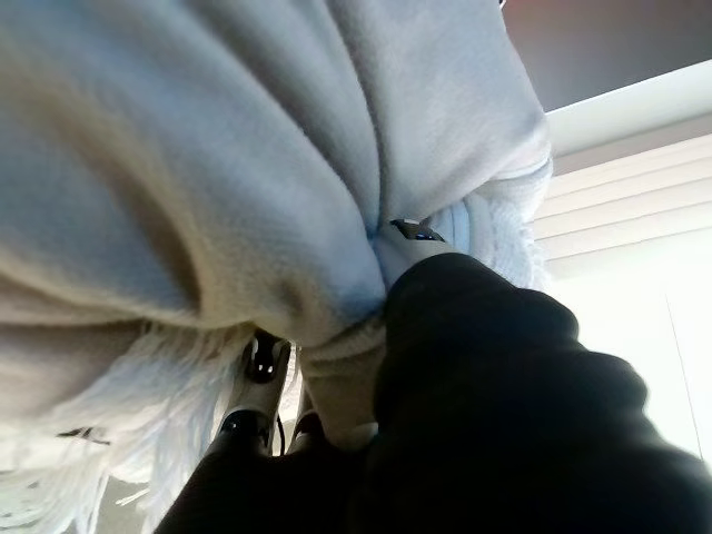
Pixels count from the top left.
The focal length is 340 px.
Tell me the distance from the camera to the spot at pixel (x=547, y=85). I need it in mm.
699 millimetres.
